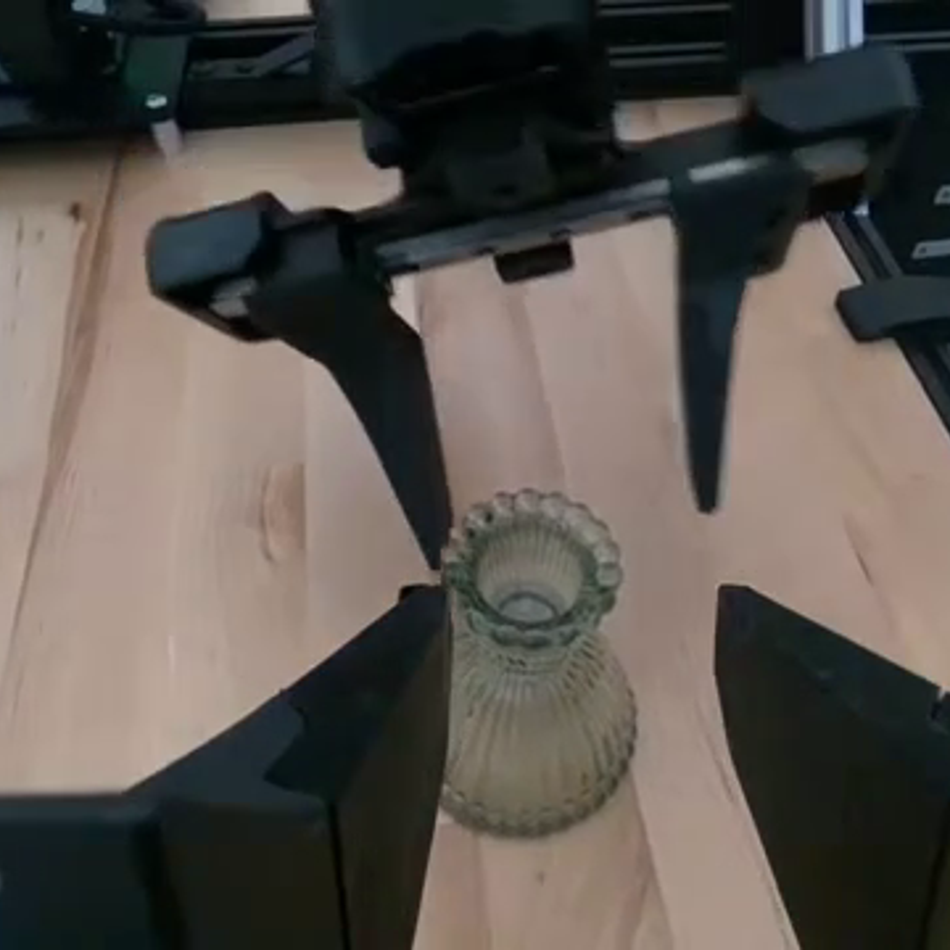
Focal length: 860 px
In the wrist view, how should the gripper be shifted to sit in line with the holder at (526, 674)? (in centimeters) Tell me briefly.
0.7 cm left and 5.7 cm down.
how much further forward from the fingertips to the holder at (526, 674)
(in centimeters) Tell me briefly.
8.0 cm in the pointing direction.
